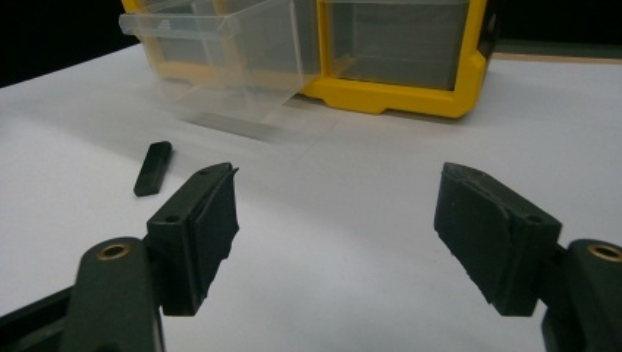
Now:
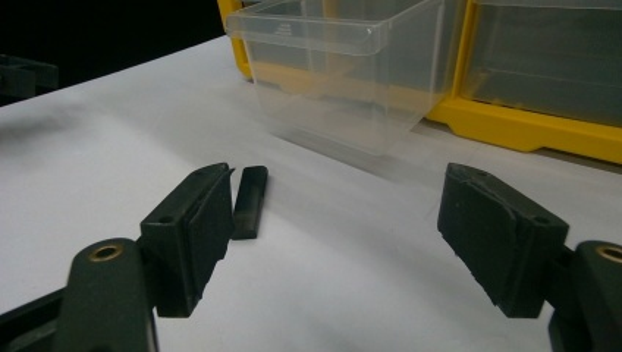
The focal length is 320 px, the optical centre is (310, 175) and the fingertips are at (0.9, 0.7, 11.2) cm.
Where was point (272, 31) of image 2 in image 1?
[156, 26]
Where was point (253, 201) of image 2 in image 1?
[156, 166]
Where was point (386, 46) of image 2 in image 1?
[239, 32]
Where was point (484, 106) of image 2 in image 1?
[346, 82]
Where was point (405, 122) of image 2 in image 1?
[282, 98]
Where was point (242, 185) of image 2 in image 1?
[148, 156]
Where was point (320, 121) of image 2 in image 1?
[218, 104]
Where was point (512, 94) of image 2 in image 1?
[370, 72]
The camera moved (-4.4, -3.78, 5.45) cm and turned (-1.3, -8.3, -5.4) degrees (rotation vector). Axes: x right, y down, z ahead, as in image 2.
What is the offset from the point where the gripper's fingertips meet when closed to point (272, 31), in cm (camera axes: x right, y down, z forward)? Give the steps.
Match in image 1: (156, 26)
Lens distortion: small
Without the rotation = (156, 26) rotated by (1.3, 8.3, 5.4) degrees = (222, 14)
Shift in x = 222 - 272 = -50 px
Pixels from centre = 222 - 310 = -88 px
Depth = (focal length × move right - pixels from centre × move ahead) / shift = (320 × (-4.4) - (-88) × 5.45) / (-50) = (-1408 - (-479.6)) / (-50) = -928.4 / (-50) = 18.6 cm
Right of the camera = (x - centre x) × depth / focal length = (272 - 310) × 18.6 / 320 = -2.2 cm
Down from the camera = (y - centre y) × depth / focal length = (31 - 175) × 18.6 / 320 = -8.4 cm
Offset = (right, down, depth) - fingertips = (-2.2, -8.4, 18.6) - (0.9, 0.7, 11.2) = (-3.1, -9.1, 7.4) cm
If I closed now, would that point be between the fingertips? no
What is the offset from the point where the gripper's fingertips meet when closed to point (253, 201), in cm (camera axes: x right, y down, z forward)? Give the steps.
Match in image 1: (156, 166)
Lens distortion: small
Without the rotation = (156, 166) rotated by (1.3, 8.3, 5.4) degrees = (211, 148)
Shift in y = 148 - 201 = -53 px
Pixels from centre = 148 - 175 = -27 px
Depth = (focal length × move down - pixels from centre × move ahead) / shift = (320 × (-3.78) - (-27) × 5.45) / (-53) = (-1209.6 - (-147.15)) / (-53) = -1062.45 / (-53) = 20.0 cm
Right of the camera = (x - centre x) × depth / focal length = (253 - 310) × 20.0 / 320 = -3.6 cm
Down from the camera = (y - centre y) × depth / focal length = (201 - 175) × 20.0 / 320 = 1.6 cm
Offset = (right, down, depth) - fingertips = (-3.6, 1.6, 20.0) - (0.9, 0.7, 11.2) = (-4.5, 0.9, 8.8) cm
If I closed now, would that point be between the fingertips? no
